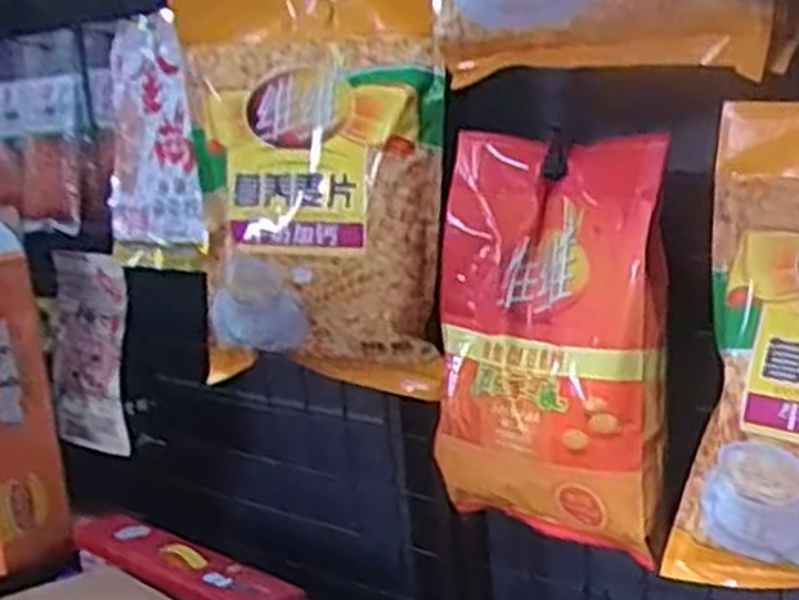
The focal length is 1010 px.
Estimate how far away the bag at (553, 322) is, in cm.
90.4
